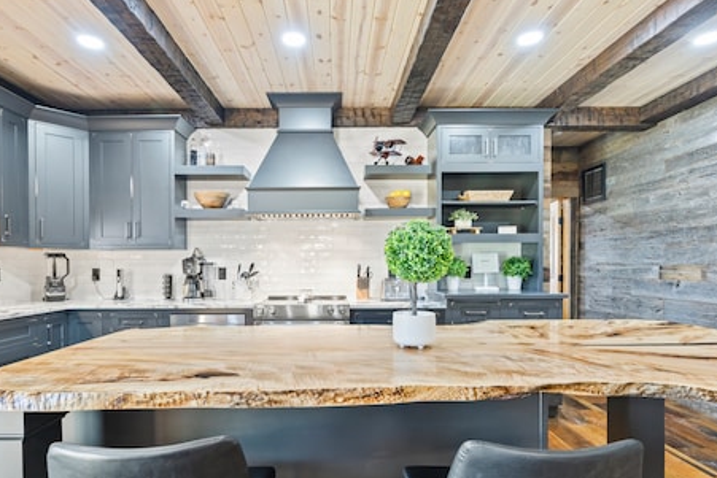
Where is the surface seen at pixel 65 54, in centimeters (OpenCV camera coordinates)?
(-202, -126, 304)

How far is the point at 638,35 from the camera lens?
9.92ft

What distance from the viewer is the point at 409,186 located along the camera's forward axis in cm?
455

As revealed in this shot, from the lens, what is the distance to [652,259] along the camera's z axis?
4445mm

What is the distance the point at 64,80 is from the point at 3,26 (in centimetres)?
80

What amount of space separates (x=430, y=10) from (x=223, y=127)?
249 centimetres

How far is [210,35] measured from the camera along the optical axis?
2905mm

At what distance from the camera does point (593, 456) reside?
0.95m

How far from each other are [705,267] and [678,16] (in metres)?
2.17

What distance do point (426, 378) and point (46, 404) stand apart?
36.7 inches

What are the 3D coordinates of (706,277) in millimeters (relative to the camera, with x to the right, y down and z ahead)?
(2858, 332, 3832)

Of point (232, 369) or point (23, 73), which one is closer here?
point (232, 369)

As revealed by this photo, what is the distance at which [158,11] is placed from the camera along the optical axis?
2633mm

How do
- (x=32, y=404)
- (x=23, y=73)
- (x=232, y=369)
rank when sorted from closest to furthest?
(x=32, y=404), (x=232, y=369), (x=23, y=73)

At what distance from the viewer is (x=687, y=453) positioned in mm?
2986

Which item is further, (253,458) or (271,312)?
(271,312)

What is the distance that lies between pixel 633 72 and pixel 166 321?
4.24m

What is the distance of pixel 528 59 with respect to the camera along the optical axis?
132 inches

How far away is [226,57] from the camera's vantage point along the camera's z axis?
3.22 metres

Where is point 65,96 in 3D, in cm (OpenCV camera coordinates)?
(-253, -122, 378)

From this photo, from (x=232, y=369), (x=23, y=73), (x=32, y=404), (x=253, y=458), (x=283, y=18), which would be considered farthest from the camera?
(x=23, y=73)

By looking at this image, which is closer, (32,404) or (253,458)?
(32,404)

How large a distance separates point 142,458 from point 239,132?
13.0 feet
